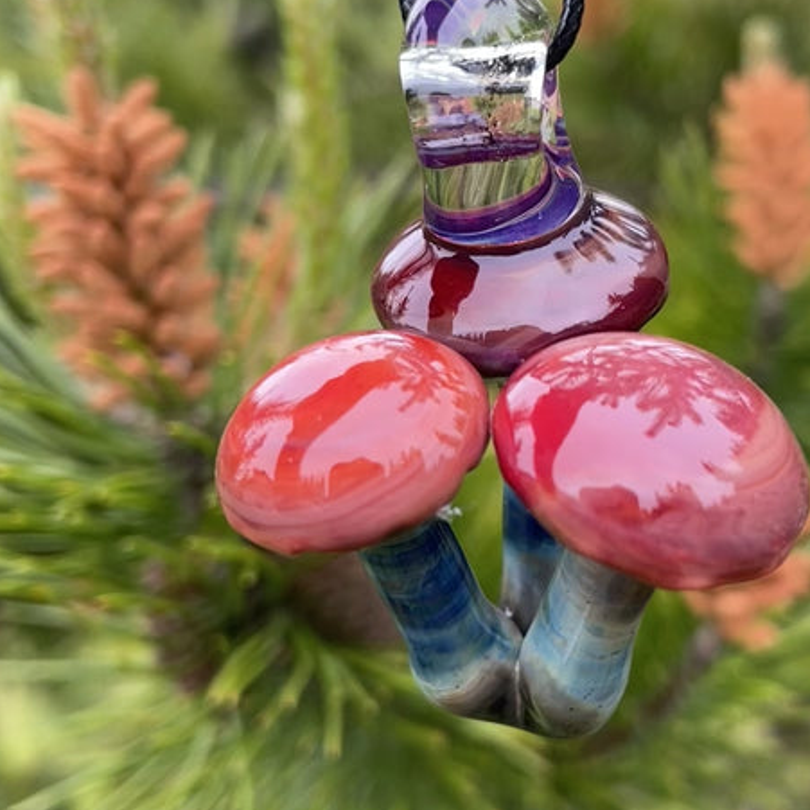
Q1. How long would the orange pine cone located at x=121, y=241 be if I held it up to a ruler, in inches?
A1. It's 1.0 inches long.

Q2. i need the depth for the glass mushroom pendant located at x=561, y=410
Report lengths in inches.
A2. 4.0 inches or so.

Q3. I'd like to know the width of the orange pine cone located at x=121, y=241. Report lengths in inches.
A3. About 0.6 inches across.

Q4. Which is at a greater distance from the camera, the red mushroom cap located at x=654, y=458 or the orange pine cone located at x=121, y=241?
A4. The orange pine cone lies farther out.

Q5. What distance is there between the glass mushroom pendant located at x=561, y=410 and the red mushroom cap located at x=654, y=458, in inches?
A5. Straight line: 0.3 inches.

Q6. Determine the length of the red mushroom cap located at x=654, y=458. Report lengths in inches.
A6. Looks like 0.8 inches.

